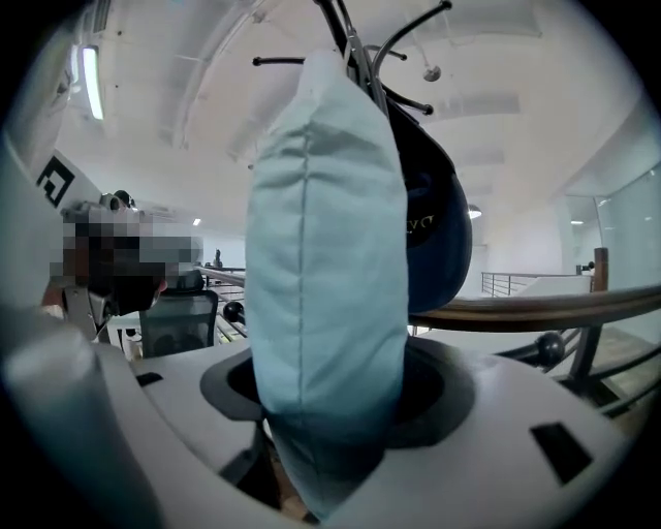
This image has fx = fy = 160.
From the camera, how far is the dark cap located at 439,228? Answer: Around 133 mm.
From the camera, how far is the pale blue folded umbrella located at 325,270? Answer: Around 63 mm.
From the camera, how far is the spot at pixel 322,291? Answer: Around 62 mm.
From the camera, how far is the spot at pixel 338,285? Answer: Around 63 mm.
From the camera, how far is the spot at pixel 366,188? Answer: Around 68 mm.
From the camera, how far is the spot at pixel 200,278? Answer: Around 862 mm.
